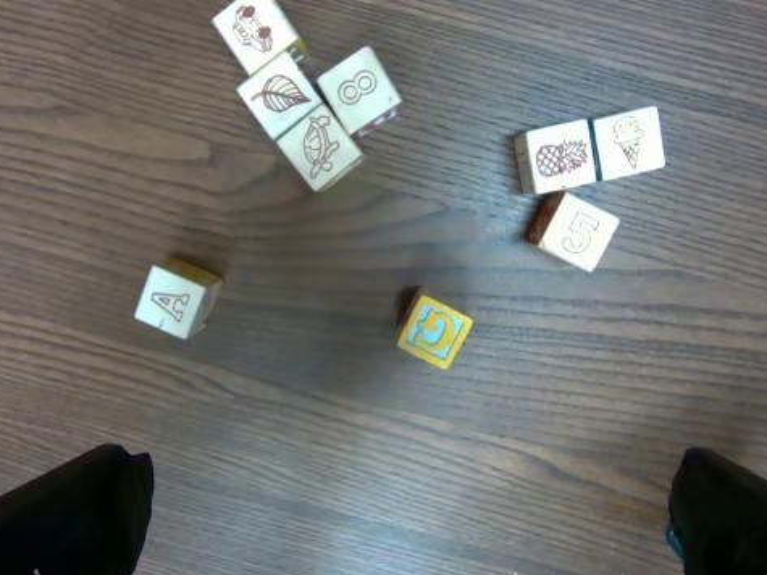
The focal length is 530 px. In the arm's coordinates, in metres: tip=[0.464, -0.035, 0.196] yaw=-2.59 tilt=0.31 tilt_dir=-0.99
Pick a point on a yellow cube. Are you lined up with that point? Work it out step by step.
Yellow cube: at (438, 325)
Where the gripper would land: (392, 299)
Gap right in the picture ≈ 0.023 m
Gap up in the picture ≈ -0.008 m
Picture right, in the arm's axes = (cos(yaw), sin(yaw)) = (cos(-2.59), sin(-2.59)) = (-0.852, -0.524)
Picture up, in the arm's axes = (-sin(yaw), cos(yaw)) = (0.524, -0.852)
Move = gap right × picture right + gap up × picture up = 0.023 × (-0.852, -0.524) + (-0.008) × (0.524, -0.852) = (-0.024, -0.005) m
Goal = tip + move = (0.464, -0.035) + (-0.024, -0.005) = (0.440, -0.040) m
Length of the move = √((-0.024)² + (-0.005)²) = 0.025 m
Lined up (within 0.02 m)? 0.025 ≥ 0.02, so no
